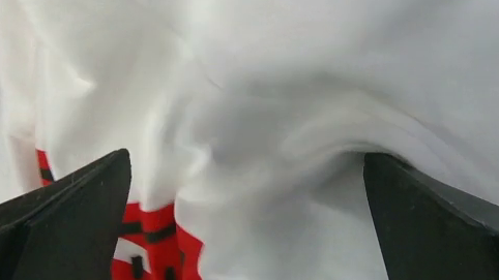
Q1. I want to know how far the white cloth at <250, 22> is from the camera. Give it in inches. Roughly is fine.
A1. 6

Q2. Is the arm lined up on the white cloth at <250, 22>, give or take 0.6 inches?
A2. No

